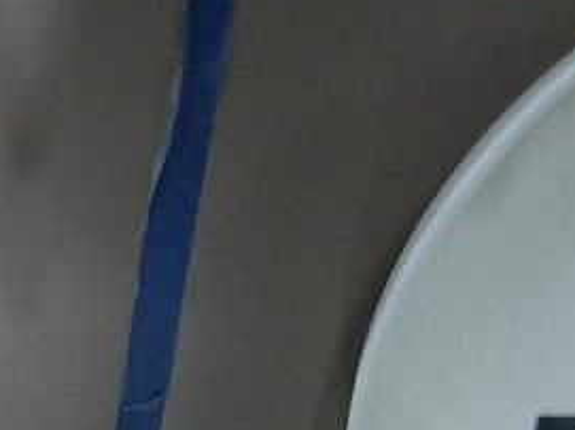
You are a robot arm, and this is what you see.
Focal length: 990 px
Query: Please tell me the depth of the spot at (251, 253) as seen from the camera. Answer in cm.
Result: Approximately 20.6 cm.
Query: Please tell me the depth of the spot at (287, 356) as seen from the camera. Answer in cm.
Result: Approximately 22.0 cm.
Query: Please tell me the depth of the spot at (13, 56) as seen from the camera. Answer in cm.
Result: Approximately 17.7 cm.
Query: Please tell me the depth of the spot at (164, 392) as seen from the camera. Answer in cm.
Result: Approximately 21.7 cm.
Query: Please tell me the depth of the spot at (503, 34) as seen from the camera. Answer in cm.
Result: Approximately 19.8 cm.
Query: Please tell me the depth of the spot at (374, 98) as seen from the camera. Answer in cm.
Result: Approximately 19.7 cm.
